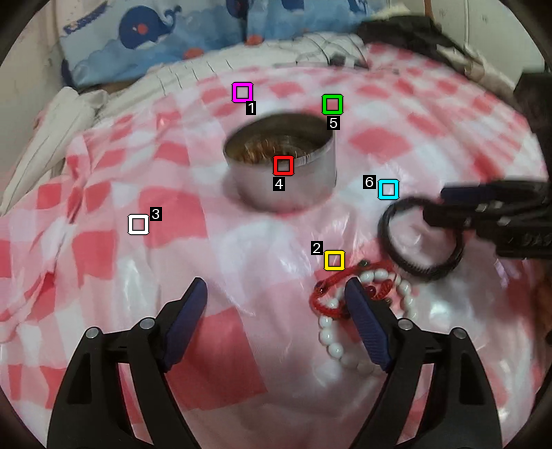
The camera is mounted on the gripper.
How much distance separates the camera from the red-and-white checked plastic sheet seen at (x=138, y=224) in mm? About 131 millimetres
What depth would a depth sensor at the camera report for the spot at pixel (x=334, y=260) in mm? About 134 millimetres
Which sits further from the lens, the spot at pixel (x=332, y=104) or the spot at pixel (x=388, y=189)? The spot at pixel (x=332, y=104)
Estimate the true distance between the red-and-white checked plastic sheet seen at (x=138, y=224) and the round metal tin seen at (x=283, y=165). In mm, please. About 112 millimetres
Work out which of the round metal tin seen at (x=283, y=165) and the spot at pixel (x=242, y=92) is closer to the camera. The round metal tin seen at (x=283, y=165)
